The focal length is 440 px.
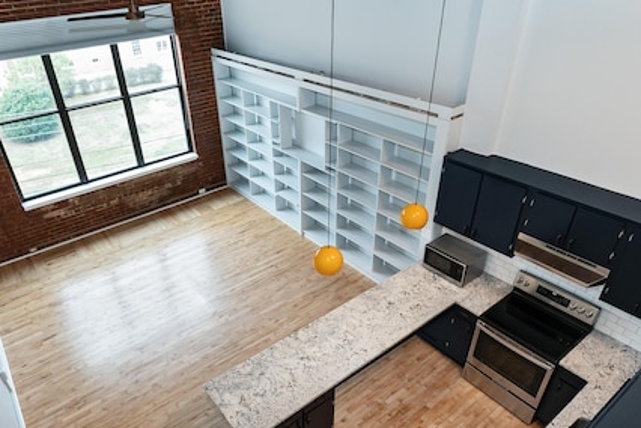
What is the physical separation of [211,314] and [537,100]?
407 centimetres

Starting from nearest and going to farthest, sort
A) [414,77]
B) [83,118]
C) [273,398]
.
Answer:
1. [273,398]
2. [414,77]
3. [83,118]

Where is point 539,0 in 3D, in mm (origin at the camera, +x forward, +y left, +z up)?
(3807, -1722, 1688)

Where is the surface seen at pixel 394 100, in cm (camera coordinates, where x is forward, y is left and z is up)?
(472, -75, 116)

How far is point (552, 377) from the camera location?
3845mm

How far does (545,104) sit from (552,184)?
681mm

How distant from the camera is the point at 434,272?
4.79m

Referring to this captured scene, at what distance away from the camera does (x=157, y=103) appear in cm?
691

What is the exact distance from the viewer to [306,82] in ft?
18.7

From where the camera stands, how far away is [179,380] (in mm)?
4416

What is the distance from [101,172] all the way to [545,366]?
6381 millimetres

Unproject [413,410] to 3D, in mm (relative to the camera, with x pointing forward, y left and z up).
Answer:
(4240, -877, -1900)

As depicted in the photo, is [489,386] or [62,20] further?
[62,20]

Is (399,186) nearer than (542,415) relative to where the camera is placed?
No

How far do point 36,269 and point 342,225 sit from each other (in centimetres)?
448

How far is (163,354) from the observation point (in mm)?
4692

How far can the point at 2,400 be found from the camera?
3.27m

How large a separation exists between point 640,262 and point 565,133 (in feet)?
3.90

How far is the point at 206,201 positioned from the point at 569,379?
5.87 metres

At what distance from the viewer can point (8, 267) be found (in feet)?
19.7

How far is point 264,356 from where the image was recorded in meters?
3.67

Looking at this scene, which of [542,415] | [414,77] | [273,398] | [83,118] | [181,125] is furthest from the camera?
[181,125]

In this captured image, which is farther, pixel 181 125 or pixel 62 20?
pixel 181 125
